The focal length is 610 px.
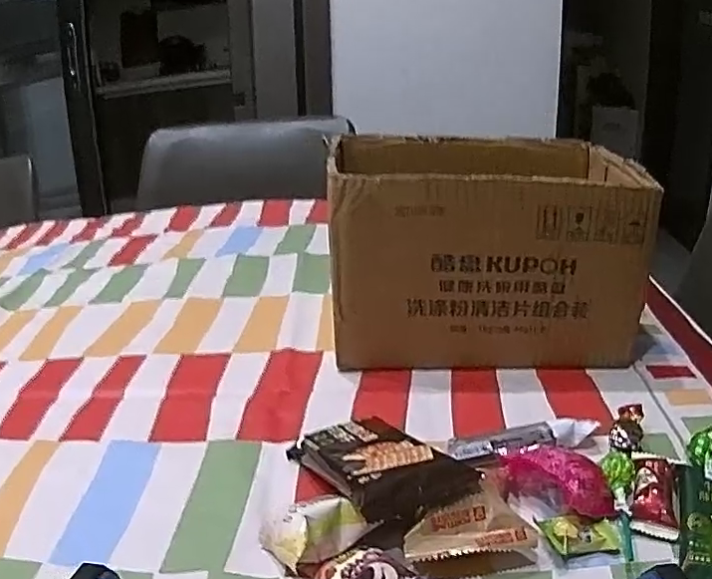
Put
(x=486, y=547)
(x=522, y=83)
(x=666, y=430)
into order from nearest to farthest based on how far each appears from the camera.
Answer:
(x=486, y=547), (x=666, y=430), (x=522, y=83)

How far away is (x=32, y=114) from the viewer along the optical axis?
1.683m

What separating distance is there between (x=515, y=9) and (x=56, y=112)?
1346 mm

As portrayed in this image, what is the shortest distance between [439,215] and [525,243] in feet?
0.203

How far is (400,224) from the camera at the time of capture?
0.402 metres

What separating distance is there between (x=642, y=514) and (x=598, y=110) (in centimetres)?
358.6

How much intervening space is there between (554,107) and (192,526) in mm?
1511

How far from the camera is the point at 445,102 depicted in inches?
61.01

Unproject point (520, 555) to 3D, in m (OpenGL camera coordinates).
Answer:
(0.085, -0.134, -0.284)

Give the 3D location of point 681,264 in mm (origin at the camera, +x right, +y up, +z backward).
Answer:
(1545, 169, -2641)

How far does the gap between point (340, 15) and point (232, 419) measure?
1323mm

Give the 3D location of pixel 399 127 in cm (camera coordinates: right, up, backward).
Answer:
(11.2, 43.2, -158.0)

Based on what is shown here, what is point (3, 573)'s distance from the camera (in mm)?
272

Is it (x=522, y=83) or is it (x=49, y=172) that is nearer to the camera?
(x=522, y=83)

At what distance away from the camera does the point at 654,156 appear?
3324mm

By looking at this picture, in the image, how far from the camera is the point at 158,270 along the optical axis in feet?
2.179

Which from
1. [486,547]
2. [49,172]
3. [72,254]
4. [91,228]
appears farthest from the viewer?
[49,172]

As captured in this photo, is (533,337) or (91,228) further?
(91,228)

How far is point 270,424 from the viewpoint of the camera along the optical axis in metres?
0.396

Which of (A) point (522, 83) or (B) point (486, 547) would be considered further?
(A) point (522, 83)

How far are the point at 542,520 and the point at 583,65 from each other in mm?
3989

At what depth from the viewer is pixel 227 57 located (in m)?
3.506

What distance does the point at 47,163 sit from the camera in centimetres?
175.4
